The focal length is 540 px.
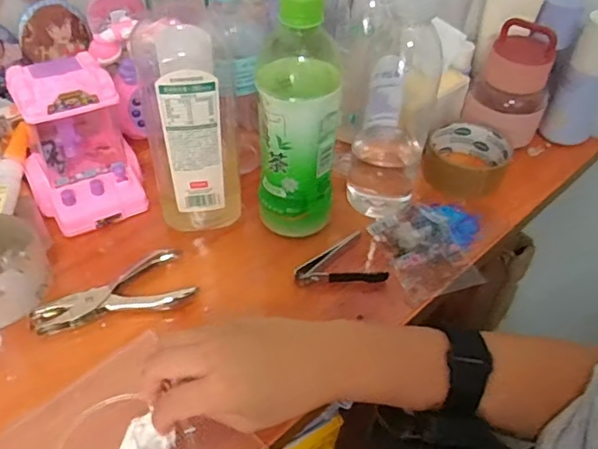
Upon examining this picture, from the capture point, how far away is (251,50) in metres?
0.461

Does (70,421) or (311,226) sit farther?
(311,226)

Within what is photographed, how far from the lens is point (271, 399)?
317mm

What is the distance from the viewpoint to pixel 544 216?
75.5 cm

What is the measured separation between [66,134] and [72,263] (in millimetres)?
113

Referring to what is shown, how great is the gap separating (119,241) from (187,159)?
0.114 meters

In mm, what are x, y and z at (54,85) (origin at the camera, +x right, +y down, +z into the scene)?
(-194, -110, 432)

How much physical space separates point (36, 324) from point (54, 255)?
8.0 centimetres

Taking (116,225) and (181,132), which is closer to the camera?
(181,132)

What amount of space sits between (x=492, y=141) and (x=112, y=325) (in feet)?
1.285

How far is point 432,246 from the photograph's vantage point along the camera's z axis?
47.9cm

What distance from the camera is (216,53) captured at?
1.509 ft

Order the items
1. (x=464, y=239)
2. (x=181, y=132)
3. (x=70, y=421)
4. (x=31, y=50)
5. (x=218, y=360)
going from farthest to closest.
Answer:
(x=31, y=50) → (x=464, y=239) → (x=181, y=132) → (x=70, y=421) → (x=218, y=360)

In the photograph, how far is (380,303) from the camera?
1.510 feet

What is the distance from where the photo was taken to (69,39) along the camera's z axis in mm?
566

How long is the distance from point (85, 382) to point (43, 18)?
0.368 m

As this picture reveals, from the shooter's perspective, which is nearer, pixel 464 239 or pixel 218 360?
pixel 218 360

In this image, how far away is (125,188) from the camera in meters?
0.502

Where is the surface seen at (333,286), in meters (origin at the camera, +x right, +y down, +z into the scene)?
(0.030, 0.054, 0.474)

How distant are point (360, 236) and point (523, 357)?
17.7 centimetres

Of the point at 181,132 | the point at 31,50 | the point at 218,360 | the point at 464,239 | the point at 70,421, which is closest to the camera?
the point at 218,360

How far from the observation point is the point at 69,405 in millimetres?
376

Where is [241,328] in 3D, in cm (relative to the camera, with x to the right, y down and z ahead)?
(-3.6, 6.5, 34.0)
